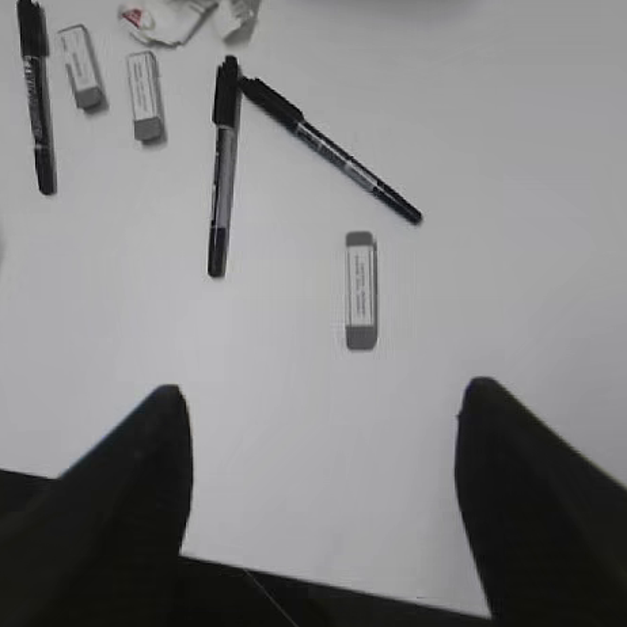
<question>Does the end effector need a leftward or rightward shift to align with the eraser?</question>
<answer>right</answer>
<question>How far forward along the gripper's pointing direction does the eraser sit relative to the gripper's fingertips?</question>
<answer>9.2 inches</answer>
